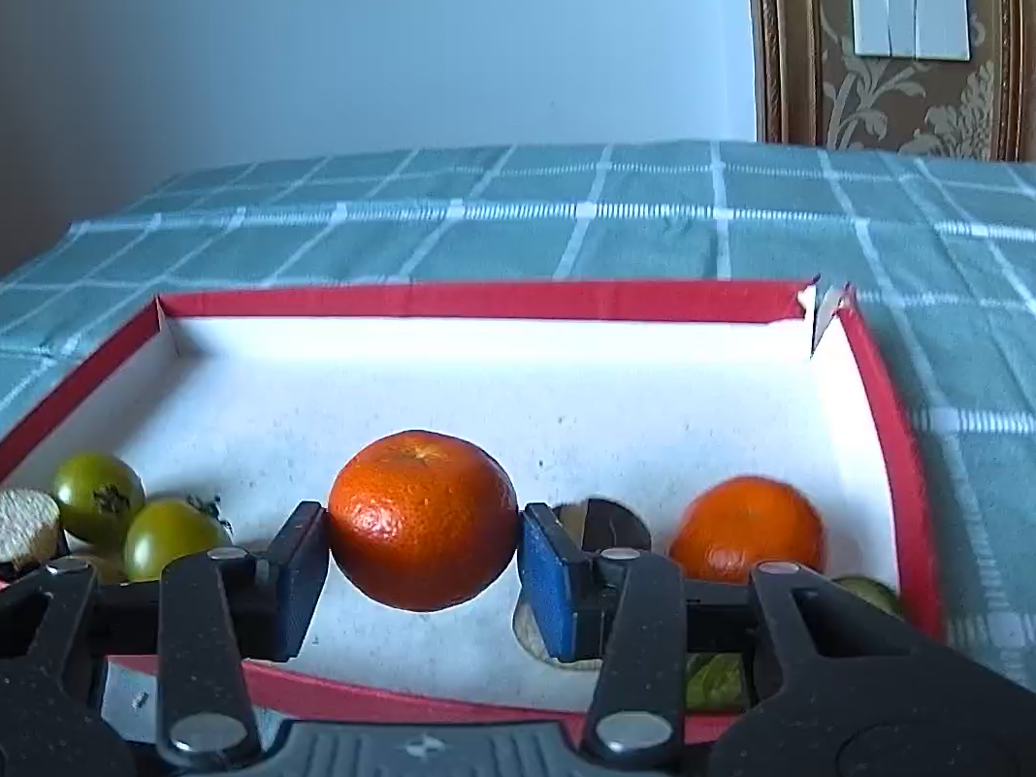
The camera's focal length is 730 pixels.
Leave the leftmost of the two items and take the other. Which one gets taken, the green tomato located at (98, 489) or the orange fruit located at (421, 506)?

the orange fruit

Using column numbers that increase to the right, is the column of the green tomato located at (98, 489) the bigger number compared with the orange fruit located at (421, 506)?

no

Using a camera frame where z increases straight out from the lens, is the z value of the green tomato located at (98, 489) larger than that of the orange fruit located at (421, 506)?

yes

